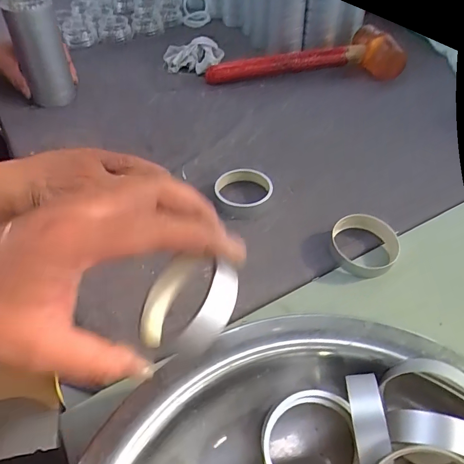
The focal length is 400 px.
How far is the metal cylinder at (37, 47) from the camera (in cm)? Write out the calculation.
Edges: (24, 0), (57, 106)
Physical span parallel to the image plane ~ 16.2 cm
Apparent span = sqrt((57 - 24)**2 + (106 - 0)**2) = 111 px
Distance from the camera = focal length * physical span / apparent span = 400 * 16.2 / 111 = 58.4 cm
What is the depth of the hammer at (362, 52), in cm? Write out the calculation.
Edges: (207, 68), (406, 63)
Physical span parallel to the image plane ~ 30.7 cm
Apparent span = sqrt((406 - 207)**2 + (68 - 63)**2) = 199 px
Distance from the camera = focal length * physical span / apparent span = 400 * 30.7 / 199 = 61.7 cm
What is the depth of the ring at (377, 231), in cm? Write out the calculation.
Edges: (330, 245), (399, 245)
Physical span parallel to the image plane ~ 6.9 cm
Apparent span = 399 - 330 = 69 px
Distance from the camera = focal length * physical span / apparent span = 400 * 6.9 / 69 = 40.0 cm
